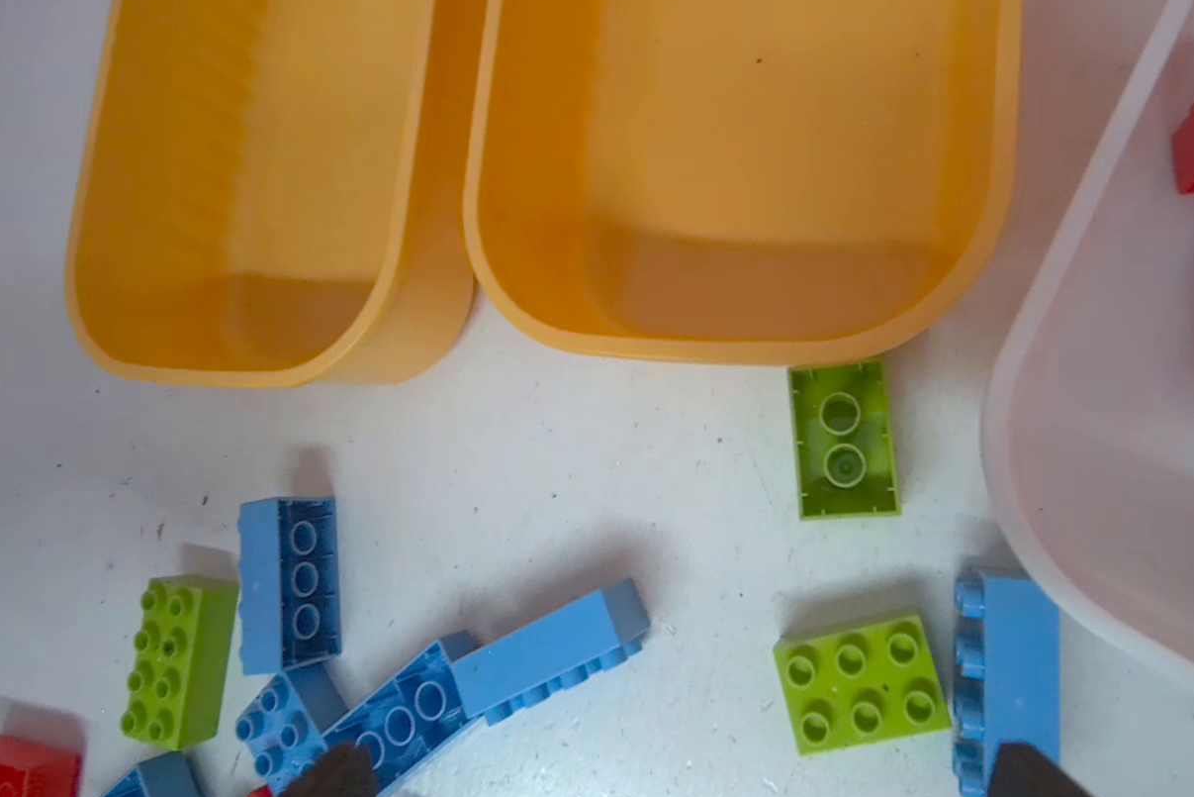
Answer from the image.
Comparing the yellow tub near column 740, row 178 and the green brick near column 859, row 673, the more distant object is the yellow tub.
